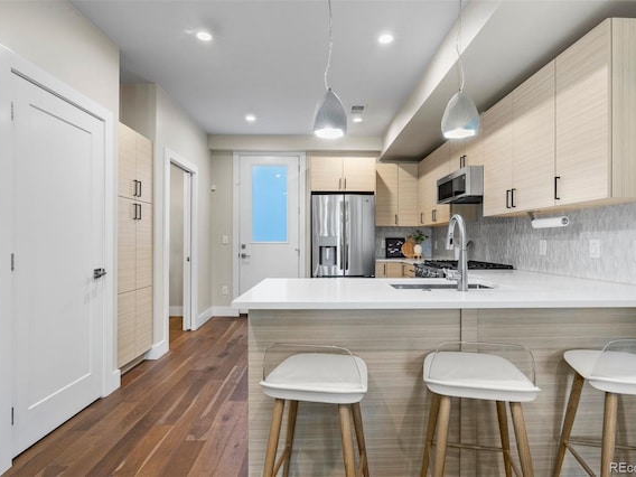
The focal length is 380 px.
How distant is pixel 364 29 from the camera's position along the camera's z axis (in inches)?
103

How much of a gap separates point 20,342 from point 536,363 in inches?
101

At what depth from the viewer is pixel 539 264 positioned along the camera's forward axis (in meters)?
2.86

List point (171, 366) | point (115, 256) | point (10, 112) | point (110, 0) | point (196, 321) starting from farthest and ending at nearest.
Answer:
point (196, 321) → point (171, 366) → point (115, 256) → point (110, 0) → point (10, 112)

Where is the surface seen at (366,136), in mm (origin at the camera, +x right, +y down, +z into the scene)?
(697, -1459, 5334)

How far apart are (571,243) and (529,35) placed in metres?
1.34

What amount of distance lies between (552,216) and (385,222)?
8.30 ft

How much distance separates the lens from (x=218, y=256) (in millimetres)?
5613

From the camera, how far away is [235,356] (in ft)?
12.1

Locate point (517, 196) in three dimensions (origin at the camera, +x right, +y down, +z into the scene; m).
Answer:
(1.37, -0.29, 2.55)

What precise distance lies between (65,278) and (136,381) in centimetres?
116

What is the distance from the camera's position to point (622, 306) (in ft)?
4.94

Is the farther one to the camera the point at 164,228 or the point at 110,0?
the point at 164,228

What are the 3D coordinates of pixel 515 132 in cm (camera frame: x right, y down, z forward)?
(137, -73, 257)

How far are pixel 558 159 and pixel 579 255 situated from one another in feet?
2.33

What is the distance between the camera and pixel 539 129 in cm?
229

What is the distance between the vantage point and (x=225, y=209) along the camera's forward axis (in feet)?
18.5

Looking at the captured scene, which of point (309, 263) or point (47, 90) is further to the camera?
point (309, 263)

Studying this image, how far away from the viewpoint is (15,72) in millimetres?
1943

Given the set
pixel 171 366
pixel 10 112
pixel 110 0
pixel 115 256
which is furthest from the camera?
pixel 171 366

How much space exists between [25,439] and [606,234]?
135 inches

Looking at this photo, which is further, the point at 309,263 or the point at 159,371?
the point at 309,263

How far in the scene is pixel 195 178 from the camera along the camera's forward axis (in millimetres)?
4845
